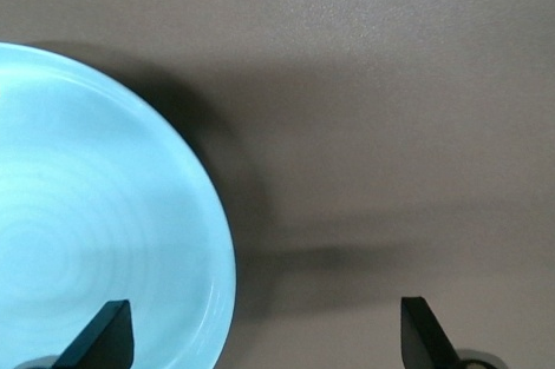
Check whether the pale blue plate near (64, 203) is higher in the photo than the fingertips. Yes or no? Yes.
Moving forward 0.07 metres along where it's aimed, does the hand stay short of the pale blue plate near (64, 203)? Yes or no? No.
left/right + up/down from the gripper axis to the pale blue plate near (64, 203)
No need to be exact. 0.09 metres left / 0.03 metres up.
